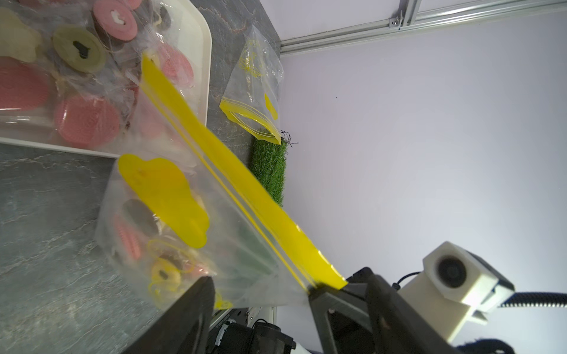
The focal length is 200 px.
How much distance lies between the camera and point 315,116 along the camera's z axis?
0.69 m

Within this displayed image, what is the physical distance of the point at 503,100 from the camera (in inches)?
20.98

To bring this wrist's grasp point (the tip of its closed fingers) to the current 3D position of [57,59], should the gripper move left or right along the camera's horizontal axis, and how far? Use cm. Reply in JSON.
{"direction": "left", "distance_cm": 17.4}

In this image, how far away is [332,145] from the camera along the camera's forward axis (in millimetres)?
670

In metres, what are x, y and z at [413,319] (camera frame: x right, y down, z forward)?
(0.043, 0.045, 0.066)

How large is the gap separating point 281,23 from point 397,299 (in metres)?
0.73

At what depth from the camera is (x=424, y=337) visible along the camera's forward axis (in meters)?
0.06

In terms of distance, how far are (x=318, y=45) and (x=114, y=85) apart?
25.58 inches

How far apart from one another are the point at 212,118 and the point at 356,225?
520 mm

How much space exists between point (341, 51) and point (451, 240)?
0.64 meters

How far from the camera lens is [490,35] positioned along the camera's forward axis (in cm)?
54.4

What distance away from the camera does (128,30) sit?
184 mm

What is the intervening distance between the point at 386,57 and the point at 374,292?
0.72m

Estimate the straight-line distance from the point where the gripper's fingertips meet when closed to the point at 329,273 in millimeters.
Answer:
37

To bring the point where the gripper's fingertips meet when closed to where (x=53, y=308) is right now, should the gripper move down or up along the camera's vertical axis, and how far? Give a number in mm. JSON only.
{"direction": "down", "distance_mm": 63}

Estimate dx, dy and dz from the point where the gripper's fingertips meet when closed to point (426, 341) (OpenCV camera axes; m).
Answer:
(0.041, -0.004, -0.037)

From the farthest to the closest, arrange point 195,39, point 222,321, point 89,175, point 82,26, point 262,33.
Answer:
point 262,33 → point 222,321 → point 195,39 → point 89,175 → point 82,26

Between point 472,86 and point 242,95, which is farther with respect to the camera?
point 472,86

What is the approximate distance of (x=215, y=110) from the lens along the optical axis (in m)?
0.38

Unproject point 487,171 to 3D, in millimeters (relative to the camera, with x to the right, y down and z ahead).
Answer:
(548, -9, 541)

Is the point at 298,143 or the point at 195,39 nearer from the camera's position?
the point at 195,39

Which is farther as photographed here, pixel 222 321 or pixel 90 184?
pixel 222 321

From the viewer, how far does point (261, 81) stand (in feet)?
1.43

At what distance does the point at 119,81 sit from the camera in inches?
7.36

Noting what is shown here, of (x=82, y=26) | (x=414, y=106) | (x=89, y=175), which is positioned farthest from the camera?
(x=414, y=106)

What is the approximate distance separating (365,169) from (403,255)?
0.866ft

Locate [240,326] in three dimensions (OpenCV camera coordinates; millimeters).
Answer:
(-91, 285, 398)
